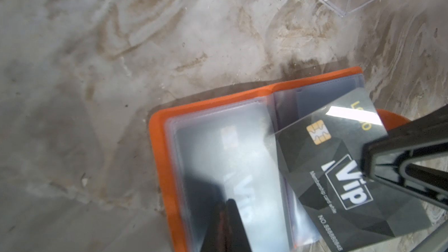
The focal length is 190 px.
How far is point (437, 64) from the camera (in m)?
0.20
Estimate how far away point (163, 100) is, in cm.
9.5
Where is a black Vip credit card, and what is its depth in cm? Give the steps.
Pixel: (360, 213)
Edges: (314, 111), (376, 242)
Apparent size = sqrt((376 - 314)^2 + (242 - 111)^2) = 145 px
Physical size ≈ 7.9 cm
Distance from the camera = focal length * physical size / apparent size = 190 * 7.9 / 145 = 10.4 cm
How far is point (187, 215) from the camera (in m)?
0.10
